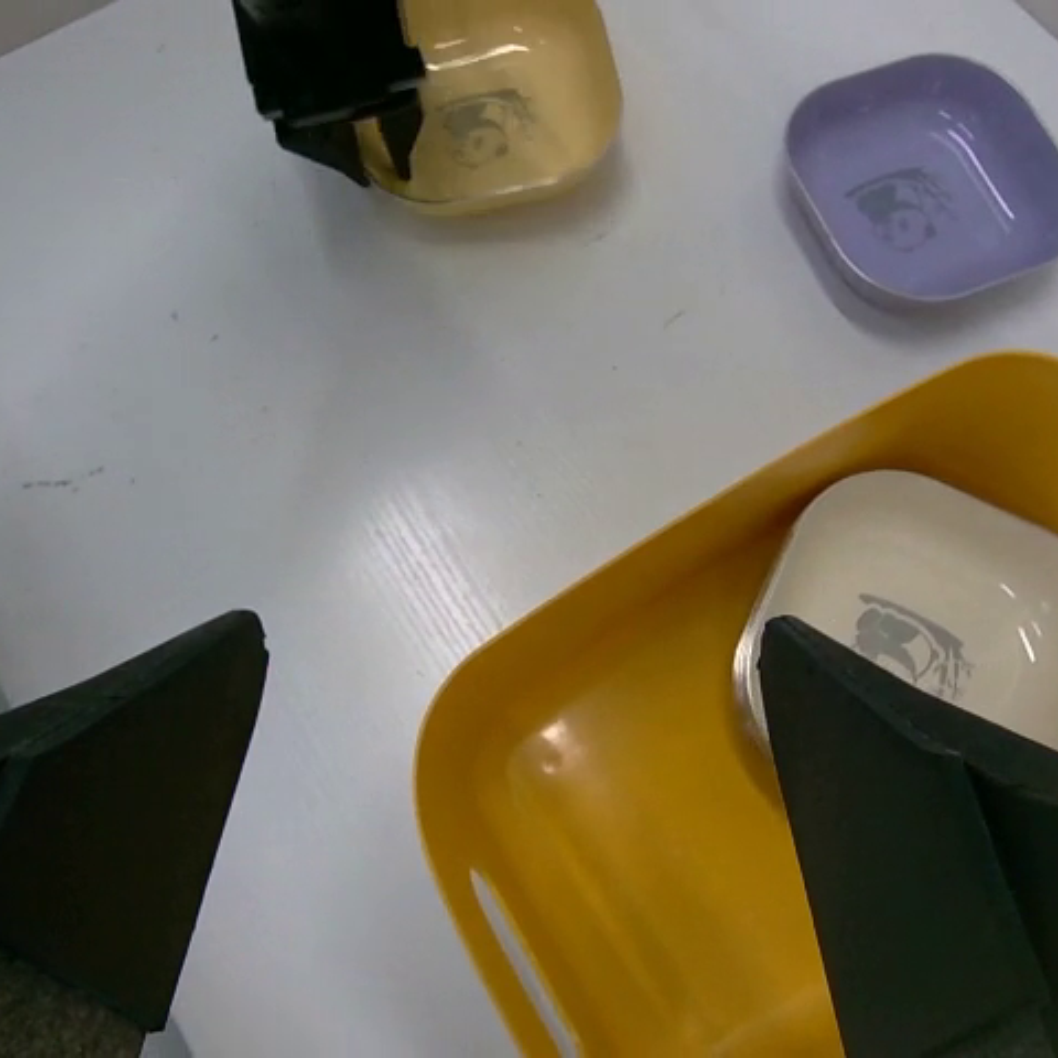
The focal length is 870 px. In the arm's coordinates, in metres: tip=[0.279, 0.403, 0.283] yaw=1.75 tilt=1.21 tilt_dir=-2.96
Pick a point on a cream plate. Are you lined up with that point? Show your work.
Cream plate: pixel (942, 620)
Spot straight below the gripper: (527, 755)
Gap right in the image ≈ 0.180 m
Gap up in the image ≈ 0.055 m
Image right, in the arm's axes = (cos(yaw), sin(yaw)) = (cos(1.75), sin(1.75)) = (-0.178, 0.984)
Image up, in the arm's axes = (-sin(yaw), cos(yaw)) = (-0.984, -0.178)
Move = gap right · image right + gap up · image up = 0.180 · (-0.178, 0.984) + 0.055 · (-0.984, -0.178) = (-0.086, 0.167) m
Goal = tip + move = (0.279, 0.403) + (-0.086, 0.167) = (0.193, 0.570) m
Distance to move = √((-0.086)² + 0.167²) = 0.188 m
Lined up (within 0.02 m)? 0.188 ≥ 0.02, so no
